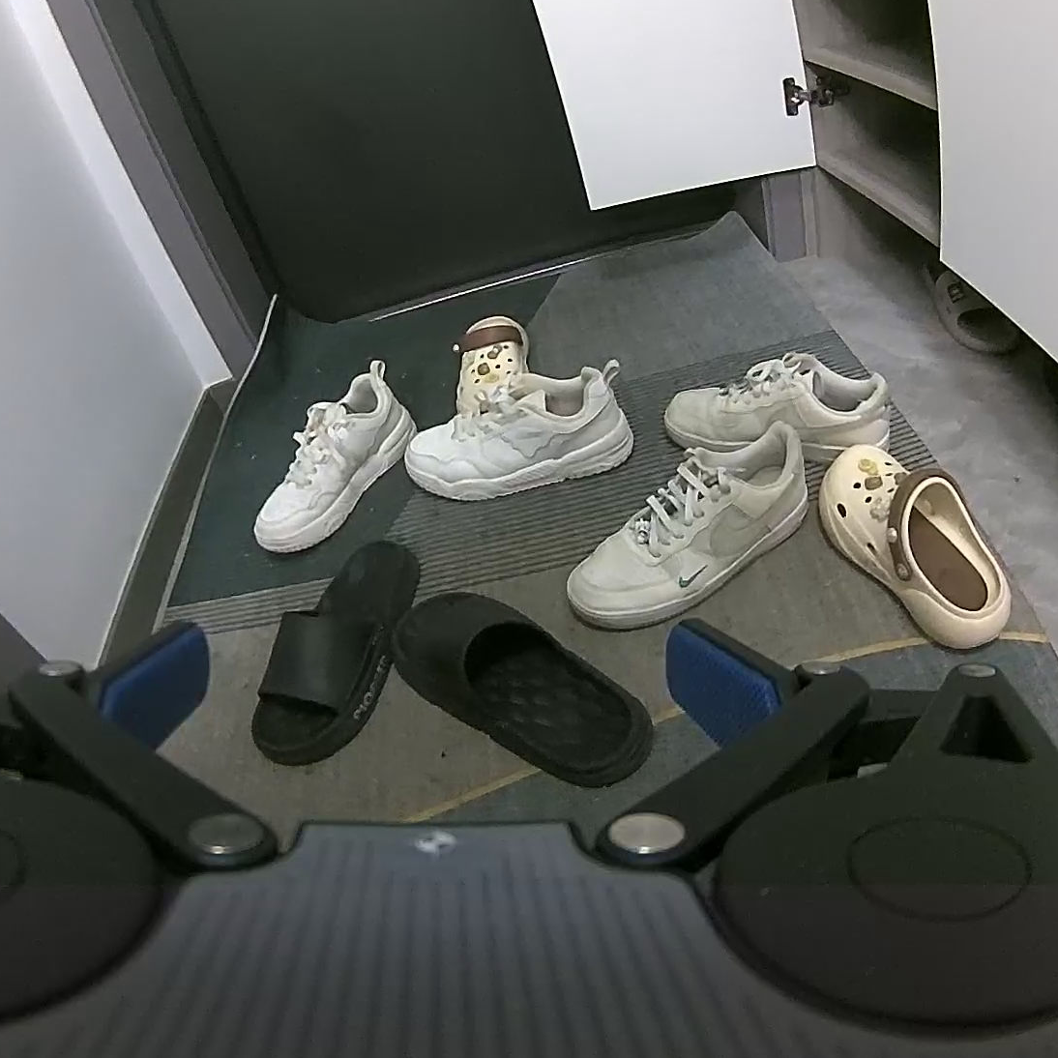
- Compared with the left side of the image, does the right side show more or less of the chunky white sneaker @ (724, 508)?
- more
- Moving sideways, through which edge could the large off-white sneaker @ (837, 412) leave the frame after the shorter trip: left or right?
- right
- If the chunky white sneaker @ (724, 508) gets towed away from the middle of the image, which side goes last, right or left?
- left
- Which of the large off-white sneaker @ (837, 412) or the black slide sandal @ (327, 669) survives longer if the picture is cropped upward from its bottom?
- the large off-white sneaker
- Which direction, right or left from the camera's perspective, does the black slide sandal @ (327, 669) travel if someone pushes it directly toward the large off-white sneaker @ (837, 412)?
- right
- Suppose the picture is drawn on a screen starting at its top row. Which shows up first, the chunky white sneaker @ (724, 508) or the black slide sandal @ (327, 669)?
- the chunky white sneaker
